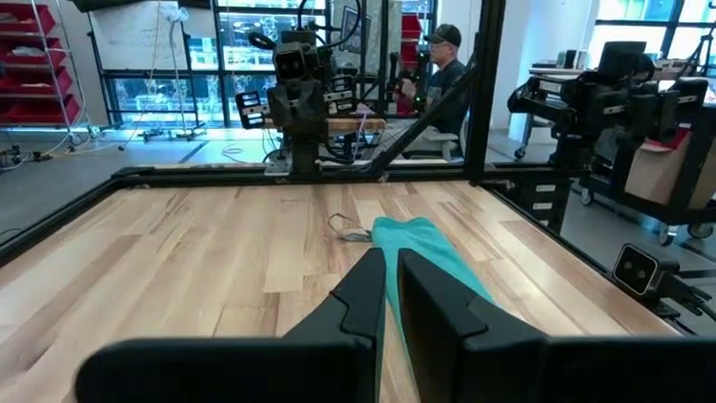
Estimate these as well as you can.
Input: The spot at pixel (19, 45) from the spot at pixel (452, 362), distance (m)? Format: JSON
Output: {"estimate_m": 4.564}
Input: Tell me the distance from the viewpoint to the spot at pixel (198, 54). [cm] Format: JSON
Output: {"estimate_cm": 341.3}
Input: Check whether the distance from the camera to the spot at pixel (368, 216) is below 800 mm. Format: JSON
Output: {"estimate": true}
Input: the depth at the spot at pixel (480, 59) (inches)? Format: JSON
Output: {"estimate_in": 26.9}
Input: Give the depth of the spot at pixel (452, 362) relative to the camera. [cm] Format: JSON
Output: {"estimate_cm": 6.1}
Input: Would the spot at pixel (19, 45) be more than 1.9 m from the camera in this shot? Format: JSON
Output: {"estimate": true}
